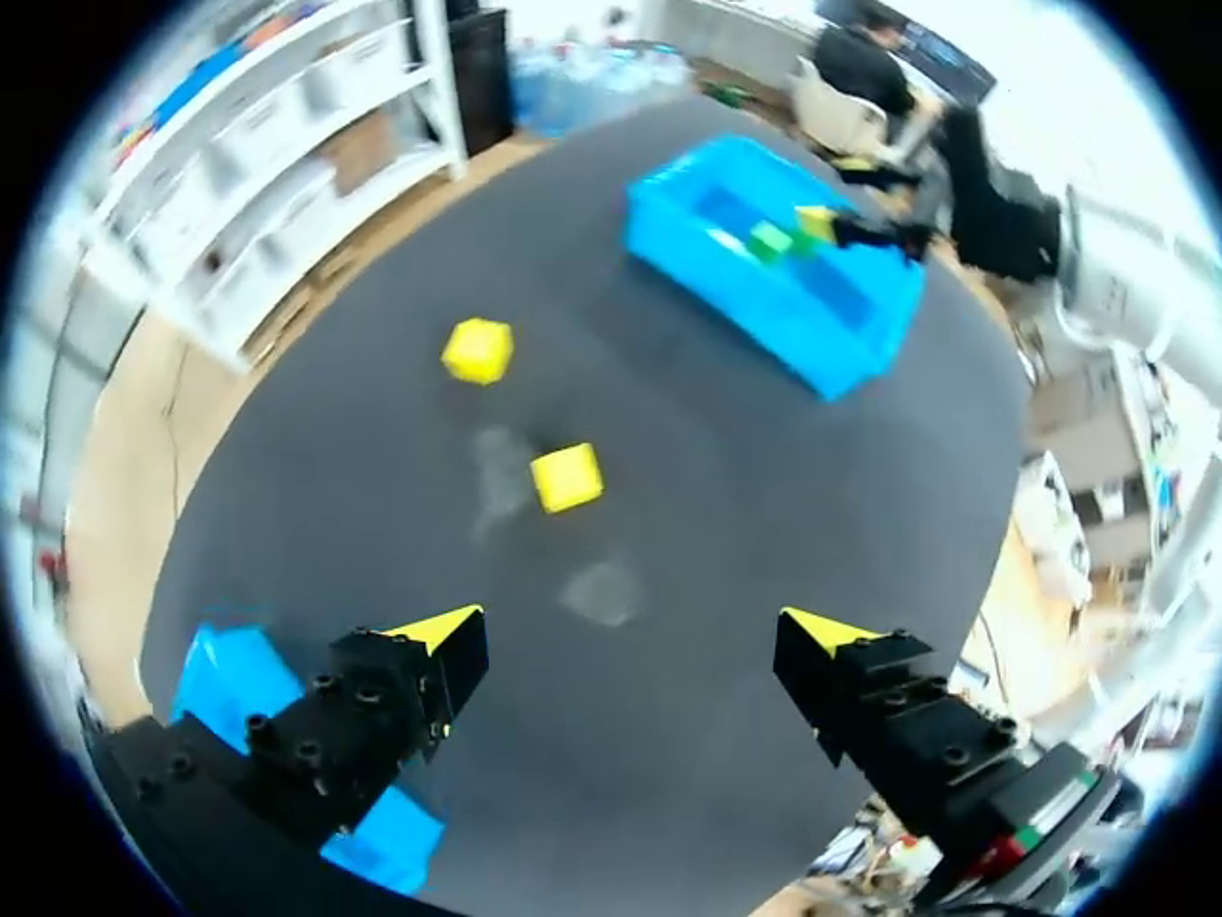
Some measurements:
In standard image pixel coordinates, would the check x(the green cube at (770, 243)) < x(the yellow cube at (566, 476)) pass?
no
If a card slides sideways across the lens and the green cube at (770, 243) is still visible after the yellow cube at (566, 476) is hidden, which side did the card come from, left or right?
left
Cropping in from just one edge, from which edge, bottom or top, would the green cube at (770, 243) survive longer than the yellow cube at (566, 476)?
bottom
